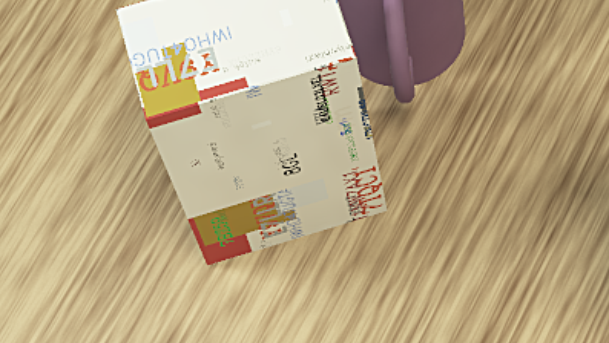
Input: Kindly provide the distance between the surface at <128, 132> and the box at <256, 106>. I need it in inches.
Output: 7.1 inches
Input: Of the two, the surface at <160, 126> and the surface at <128, 132>, which is closest to the camera?
Output: the surface at <160, 126>
Input: Along the viewing direction, how far away is the box at <256, 106>, in inches?
Output: 32.8 inches
Input: How far does the surface at <367, 23> lie from the point of view of this shot, in inches?
Output: 37.0 inches
Input: How far away from the viewer does the surface at <112, 250> sit, in inches?
Output: 38.1 inches
